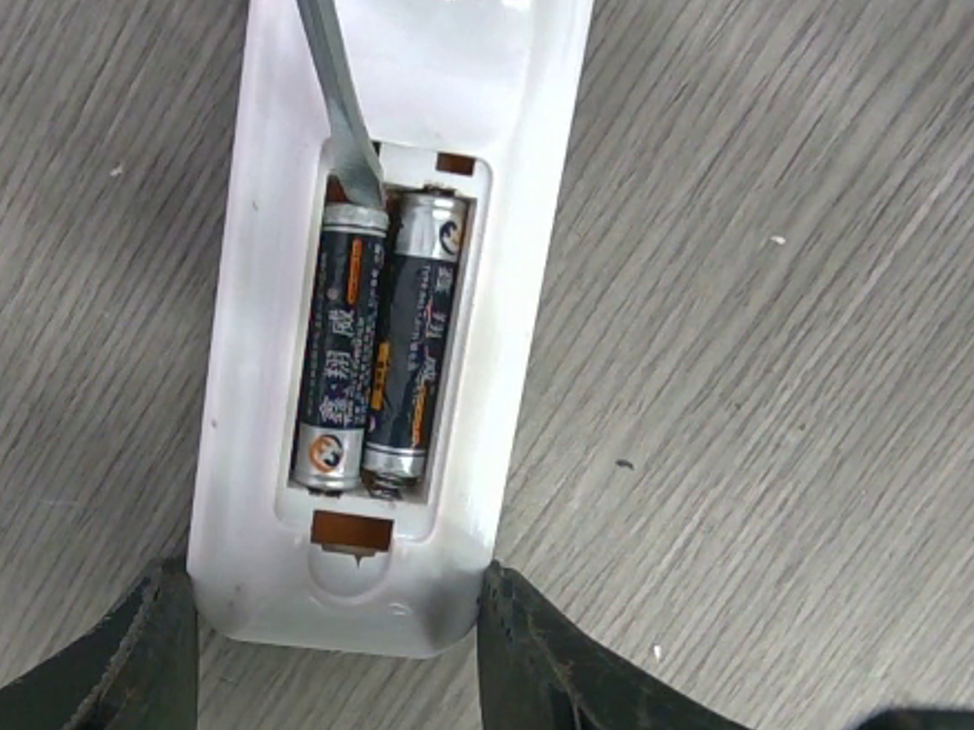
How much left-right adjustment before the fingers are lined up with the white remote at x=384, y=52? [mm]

Compared with the fingertips, the white remote at x=384, y=52 sits off to the side by 7 mm to the right.

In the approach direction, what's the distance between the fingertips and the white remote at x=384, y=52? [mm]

To be level with the white remote at x=384, y=52, the gripper must still advance 40 mm.

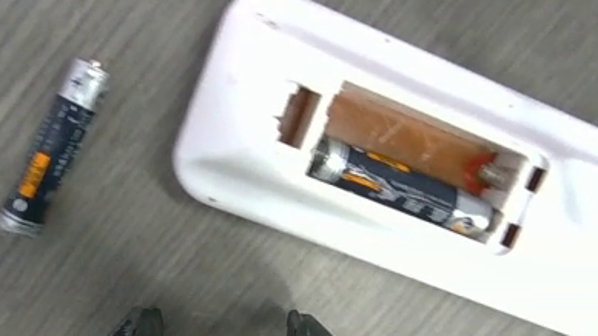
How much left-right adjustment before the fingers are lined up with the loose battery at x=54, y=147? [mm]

Compared with the fingertips, the loose battery at x=54, y=147 sits off to the side by 37 mm to the left.

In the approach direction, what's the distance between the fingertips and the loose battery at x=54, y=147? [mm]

To be level with the loose battery at x=54, y=147, the gripper must still advance 22 mm.

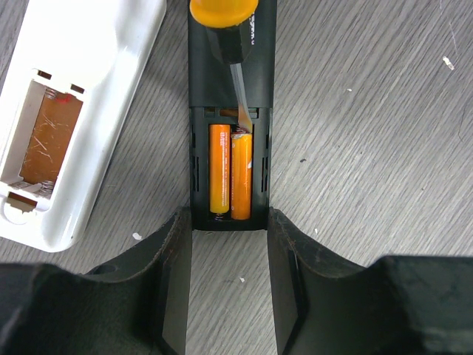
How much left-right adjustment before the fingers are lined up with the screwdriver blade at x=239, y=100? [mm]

Compared with the fingertips, the screwdriver blade at x=239, y=100 sits off to the side by 5 mm to the right.

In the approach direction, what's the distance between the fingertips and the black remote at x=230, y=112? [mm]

To be level with the black remote at x=230, y=112, the gripper must still advance 30 mm.

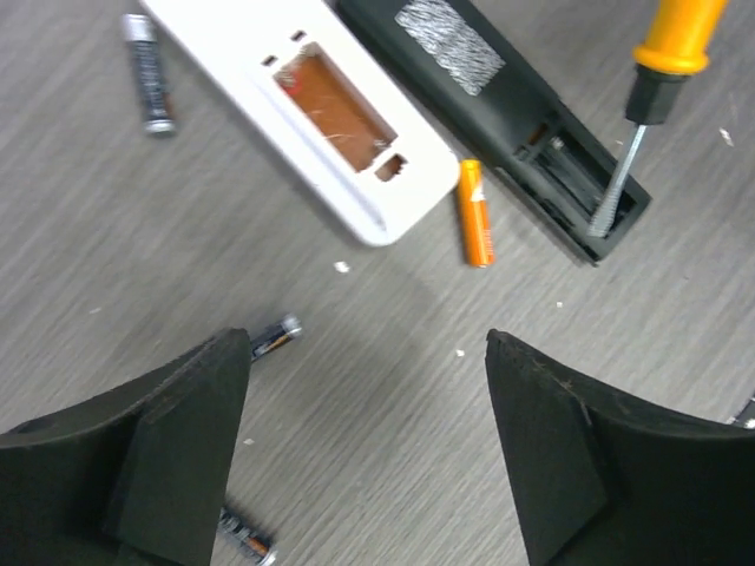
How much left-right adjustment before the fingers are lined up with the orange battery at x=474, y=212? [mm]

Compared with the fingertips, the orange battery at x=474, y=212 sits off to the side by 42 mm to the right.

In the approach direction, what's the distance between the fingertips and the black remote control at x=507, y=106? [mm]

To be level with the black remote control at x=507, y=106, the gripper must still advance 87 mm.

